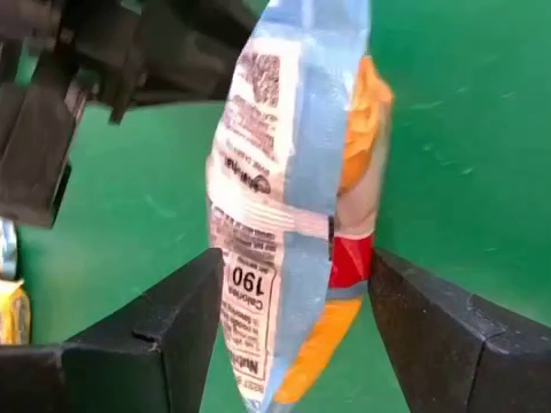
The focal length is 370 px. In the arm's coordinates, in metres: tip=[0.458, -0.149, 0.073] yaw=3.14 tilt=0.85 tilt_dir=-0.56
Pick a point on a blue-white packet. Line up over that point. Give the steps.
Blue-white packet: pixel (270, 196)
Going straight down, the gripper lands at: (303, 270)
Offset right in the picture ≈ 0.003 m
Offset up in the picture ≈ 0.020 m
Picture right, in the arm's axes = (cos(yaw), sin(yaw)) = (cos(3.14), sin(3.14)) = (-1.000, 0.002)
Picture up, in the arm's axes = (-sin(yaw), cos(yaw)) = (-0.002, -1.000)
Move = offset right × picture right + offset up × picture up = 0.003 × (-1.000, 0.002) + 0.020 × (-0.002, -1.000) = (-0.003, -0.020) m
Goal = tip + move = (0.458, -0.149) + (-0.003, -0.020) = (0.455, -0.169) m
Length of the move = √((-0.003)² + (-0.020)²) = 0.02022 m
Lined up already (within 0.02 m)? 0.02022 ≥ 0.02, so no
